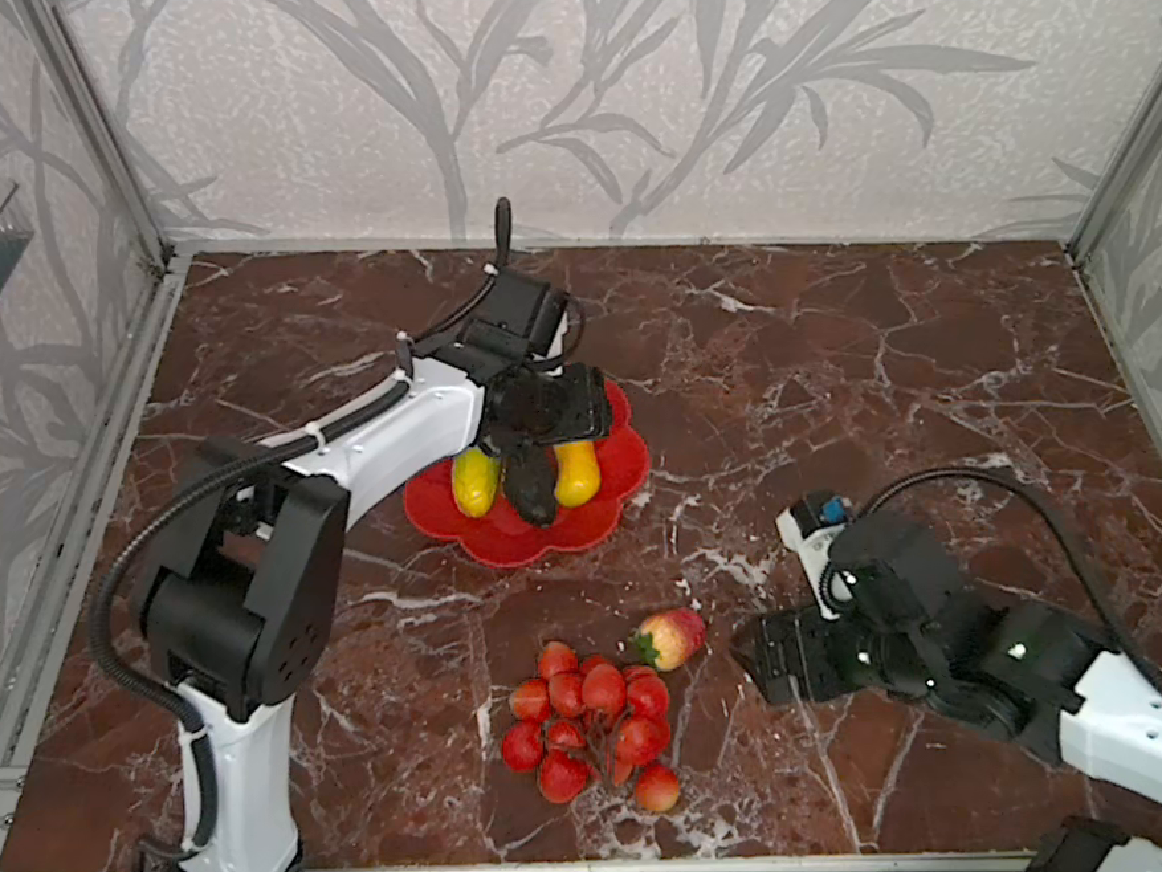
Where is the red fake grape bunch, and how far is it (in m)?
(581, 721), 0.834 m
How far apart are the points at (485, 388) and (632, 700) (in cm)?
31.0
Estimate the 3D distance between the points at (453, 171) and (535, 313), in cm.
46.5
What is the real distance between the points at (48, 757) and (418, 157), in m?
0.718
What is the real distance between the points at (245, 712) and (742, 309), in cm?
78.4
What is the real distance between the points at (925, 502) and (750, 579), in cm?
21.0
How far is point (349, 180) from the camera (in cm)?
120.4
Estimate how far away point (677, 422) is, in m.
1.073
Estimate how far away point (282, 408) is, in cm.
108.2
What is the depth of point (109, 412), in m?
1.130
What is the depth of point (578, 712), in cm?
83.0
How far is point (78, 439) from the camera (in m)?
1.103
